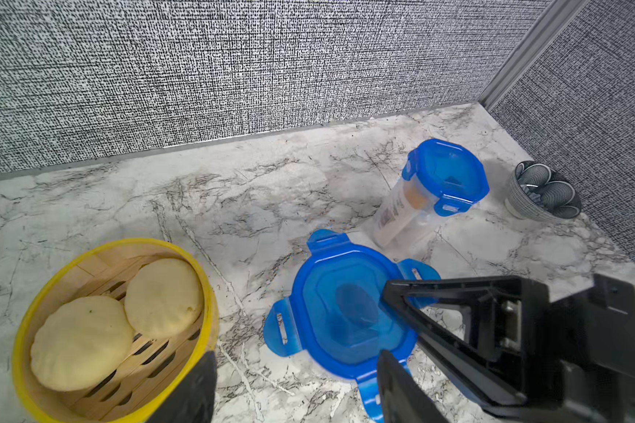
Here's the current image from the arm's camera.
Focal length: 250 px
I'm aiming for the blue-lidded tub at (334, 320): left or right from here?

right

Along the tool's pointing axis, how far past the tip is the blue-lidded tub at (334, 320) (centimeters)?

5.3 cm

